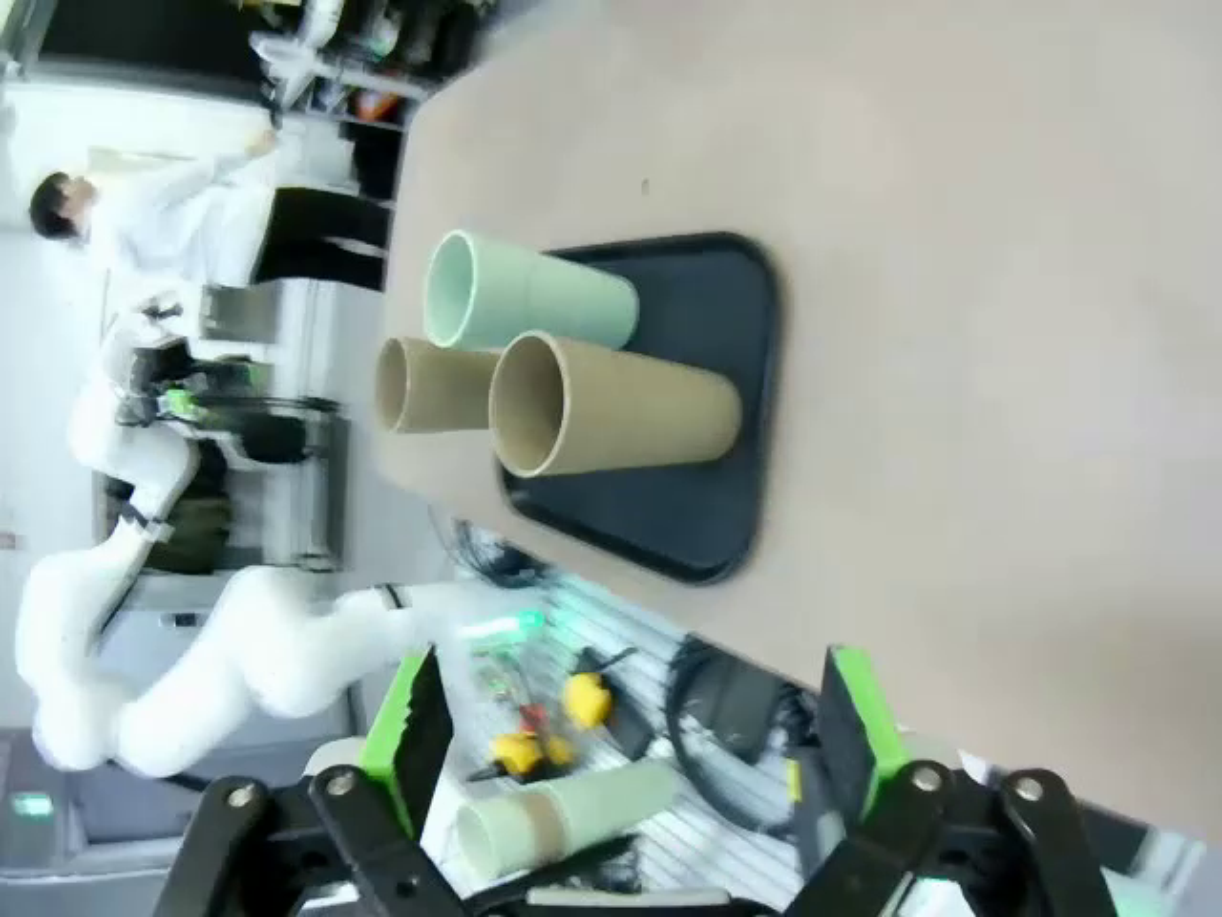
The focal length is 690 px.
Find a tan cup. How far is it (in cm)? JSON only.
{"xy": [575, 405], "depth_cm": 37.7}
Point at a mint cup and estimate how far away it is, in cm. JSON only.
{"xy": [493, 291], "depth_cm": 46.6}
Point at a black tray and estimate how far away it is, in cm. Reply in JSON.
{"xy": [680, 520], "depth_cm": 53.0}
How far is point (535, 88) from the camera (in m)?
0.693
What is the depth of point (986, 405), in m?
0.346
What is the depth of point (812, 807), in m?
0.548
